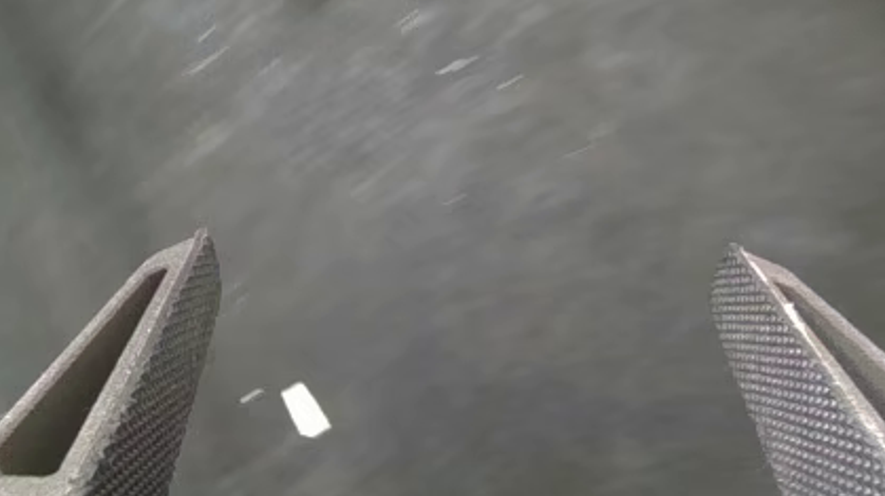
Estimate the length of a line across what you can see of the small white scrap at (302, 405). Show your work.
Real size ≈ 2.1 cm
Endpoints: (291, 386), (318, 434)
Size in pixels = sqrt((318 - 291)^2 + (434 - 386)^2) = 55 px
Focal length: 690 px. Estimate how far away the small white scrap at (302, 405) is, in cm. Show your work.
Distance = focal length * real size / size in pixels = 690 * 2.1 / 55 = 26.3 cm
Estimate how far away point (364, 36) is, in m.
0.30
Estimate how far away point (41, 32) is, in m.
0.36
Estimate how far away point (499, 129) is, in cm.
26.9
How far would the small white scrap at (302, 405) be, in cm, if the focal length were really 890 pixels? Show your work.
Distance = focal length * real size / size in pixels = 890 * 2.1 / 55 = 34.0 cm
